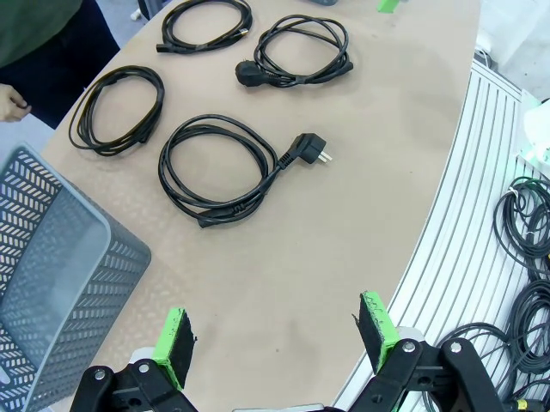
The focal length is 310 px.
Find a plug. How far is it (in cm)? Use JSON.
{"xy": [308, 146], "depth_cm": 38.8}
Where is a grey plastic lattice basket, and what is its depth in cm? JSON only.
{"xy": [73, 265], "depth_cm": 37.9}
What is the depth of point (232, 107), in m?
0.440
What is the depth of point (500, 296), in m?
0.500
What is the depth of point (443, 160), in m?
0.416
